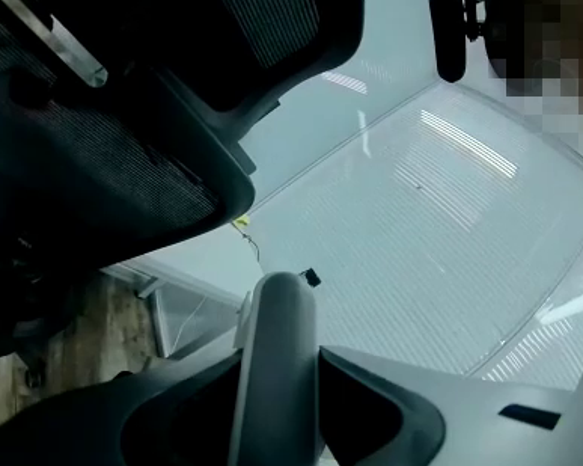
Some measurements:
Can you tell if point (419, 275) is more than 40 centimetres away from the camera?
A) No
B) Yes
B
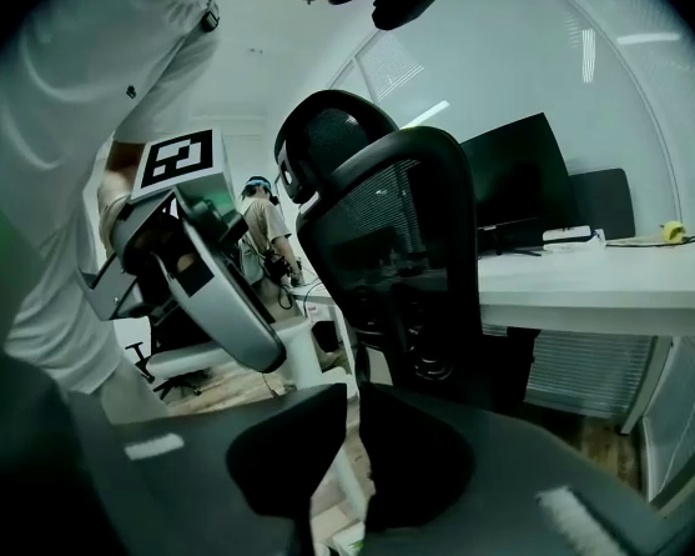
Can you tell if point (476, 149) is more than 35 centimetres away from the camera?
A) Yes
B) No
A
